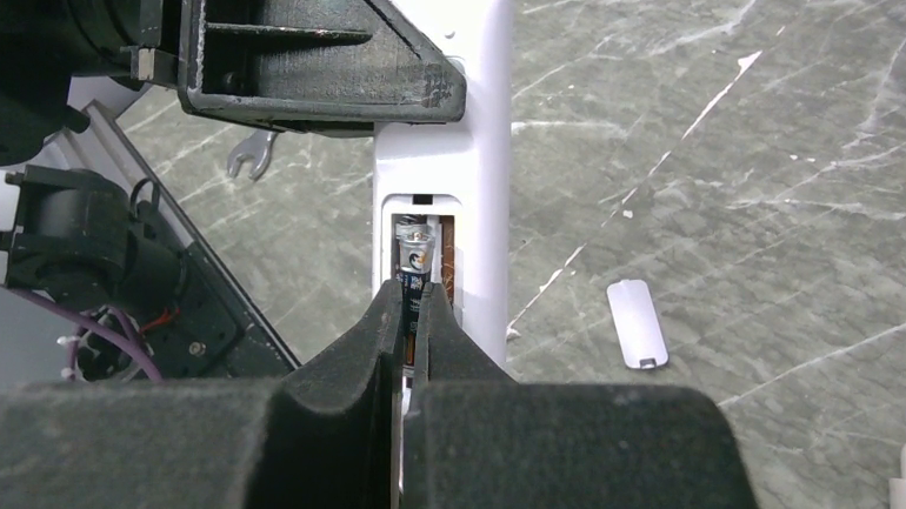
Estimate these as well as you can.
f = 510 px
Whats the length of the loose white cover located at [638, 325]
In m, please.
0.062 metres
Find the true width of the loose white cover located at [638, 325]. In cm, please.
2.9 centimetres
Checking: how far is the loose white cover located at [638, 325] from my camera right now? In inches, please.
13.5 inches
